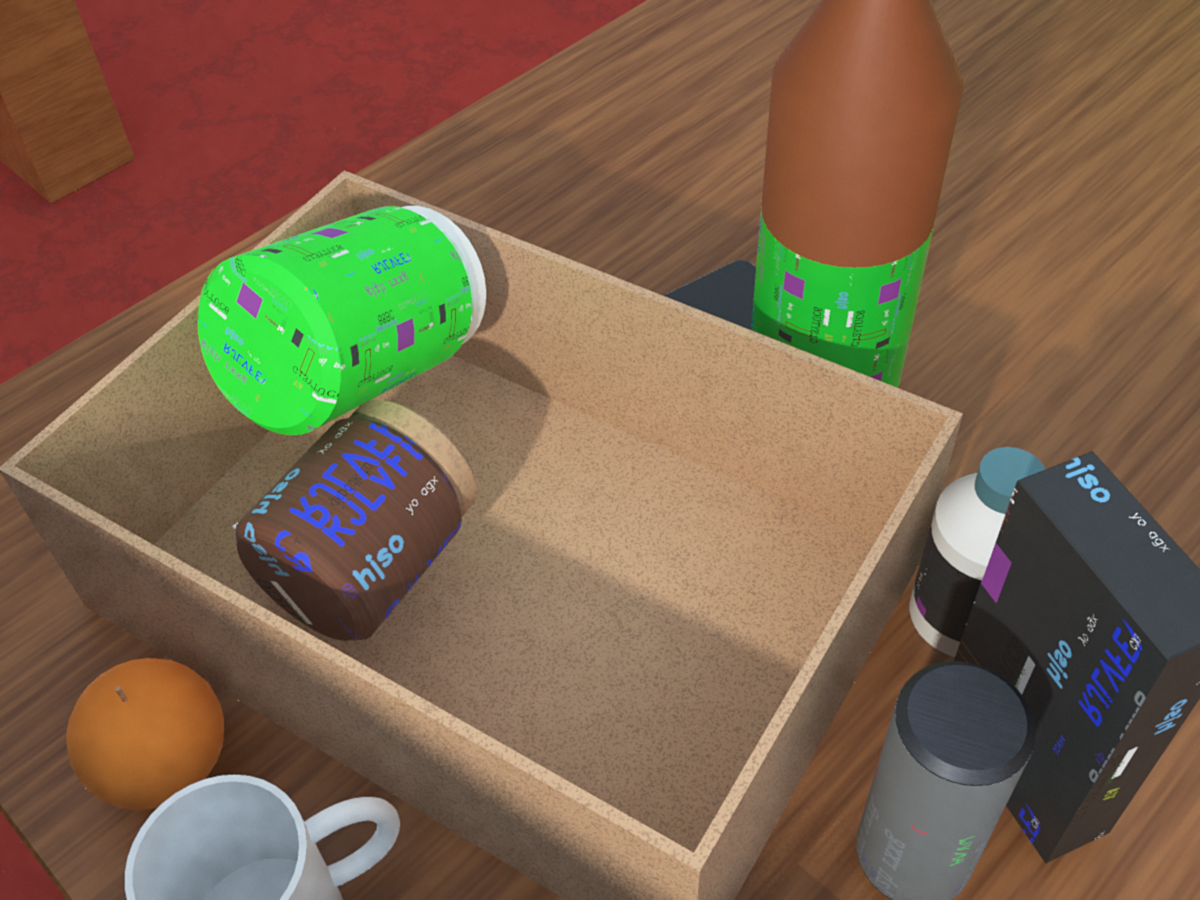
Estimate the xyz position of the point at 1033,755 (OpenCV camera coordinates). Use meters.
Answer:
(0.192, 0.135, 0.559)

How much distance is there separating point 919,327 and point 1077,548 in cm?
35.5

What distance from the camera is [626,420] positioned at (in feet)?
2.457

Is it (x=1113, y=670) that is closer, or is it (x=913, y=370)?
(x=1113, y=670)

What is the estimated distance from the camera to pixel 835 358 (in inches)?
26.35

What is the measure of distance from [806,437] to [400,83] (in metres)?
1.761

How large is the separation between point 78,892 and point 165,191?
1.672 m

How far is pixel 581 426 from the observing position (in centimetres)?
76.1

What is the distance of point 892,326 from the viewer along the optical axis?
66.1 cm

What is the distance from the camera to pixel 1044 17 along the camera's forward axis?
40.67 inches

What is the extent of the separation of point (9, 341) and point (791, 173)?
5.180ft

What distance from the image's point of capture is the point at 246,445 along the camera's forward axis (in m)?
0.753

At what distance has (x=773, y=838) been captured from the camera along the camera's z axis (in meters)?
0.596

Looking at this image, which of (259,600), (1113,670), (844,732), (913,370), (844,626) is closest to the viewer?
(1113,670)

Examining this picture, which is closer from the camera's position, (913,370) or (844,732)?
(844,732)

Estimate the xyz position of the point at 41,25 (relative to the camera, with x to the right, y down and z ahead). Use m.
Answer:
(-0.832, -0.632, 1.882)

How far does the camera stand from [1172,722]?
501 mm
